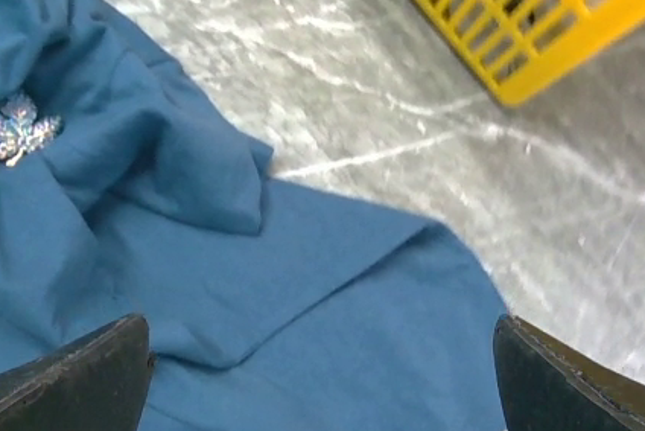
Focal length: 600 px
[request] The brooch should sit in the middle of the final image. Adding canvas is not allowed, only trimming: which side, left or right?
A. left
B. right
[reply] B
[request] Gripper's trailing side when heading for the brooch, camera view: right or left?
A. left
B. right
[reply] B
